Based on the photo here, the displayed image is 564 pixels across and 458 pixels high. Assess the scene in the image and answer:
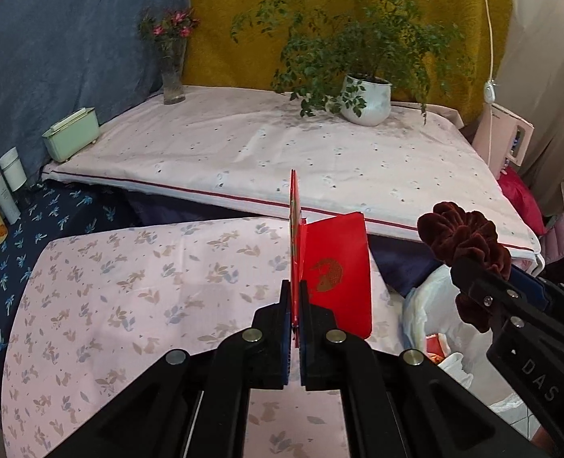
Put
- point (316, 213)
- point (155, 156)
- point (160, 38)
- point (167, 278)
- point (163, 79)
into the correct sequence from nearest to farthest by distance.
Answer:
point (167, 278) < point (316, 213) < point (155, 156) < point (160, 38) < point (163, 79)

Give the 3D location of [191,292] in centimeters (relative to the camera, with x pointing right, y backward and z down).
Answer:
(-12.3, -31.6, 8.6)

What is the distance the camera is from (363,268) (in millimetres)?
121

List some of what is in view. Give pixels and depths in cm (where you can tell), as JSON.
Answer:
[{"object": "dark blue flowered cloth", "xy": [32, 242]}, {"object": "raised white-covered table", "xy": [254, 150], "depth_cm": 52.0}, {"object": "pale green box", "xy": [72, 133]}, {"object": "pink leaf-print cloth", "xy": [113, 282], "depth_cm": 31.4}, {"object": "folded red envelope", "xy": [338, 270], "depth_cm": 12.5}]

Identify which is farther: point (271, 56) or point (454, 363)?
point (271, 56)

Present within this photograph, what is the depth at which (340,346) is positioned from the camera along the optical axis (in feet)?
0.24

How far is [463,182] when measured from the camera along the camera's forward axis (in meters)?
0.47

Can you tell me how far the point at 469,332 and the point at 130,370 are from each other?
0.56 m

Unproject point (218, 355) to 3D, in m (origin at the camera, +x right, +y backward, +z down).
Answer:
(-0.020, -0.069, 0.040)

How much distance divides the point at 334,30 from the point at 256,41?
0.35 metres

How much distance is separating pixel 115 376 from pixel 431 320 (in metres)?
0.53

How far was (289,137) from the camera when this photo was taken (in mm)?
568

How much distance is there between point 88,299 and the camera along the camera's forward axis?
28.9 centimetres

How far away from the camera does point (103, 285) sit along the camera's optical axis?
309mm

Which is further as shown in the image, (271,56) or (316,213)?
(271,56)

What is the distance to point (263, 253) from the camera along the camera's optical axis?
365mm

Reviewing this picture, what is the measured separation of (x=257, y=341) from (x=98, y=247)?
0.45m

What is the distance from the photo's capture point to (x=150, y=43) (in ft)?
2.38
